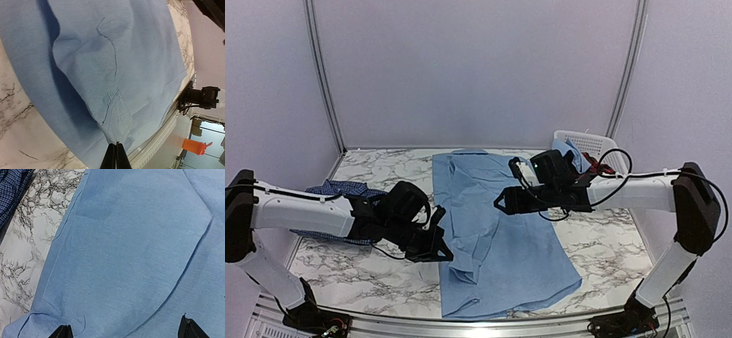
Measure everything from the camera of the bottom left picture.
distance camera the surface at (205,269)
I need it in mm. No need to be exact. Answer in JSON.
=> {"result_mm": 181}
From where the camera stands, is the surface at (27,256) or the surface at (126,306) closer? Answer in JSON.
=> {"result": "surface at (126,306)"}
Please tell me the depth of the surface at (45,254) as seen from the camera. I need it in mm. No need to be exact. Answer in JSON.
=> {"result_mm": 291}
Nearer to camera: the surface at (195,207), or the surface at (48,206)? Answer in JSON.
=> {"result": "surface at (195,207)"}
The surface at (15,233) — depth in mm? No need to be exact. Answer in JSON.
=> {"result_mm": 349}
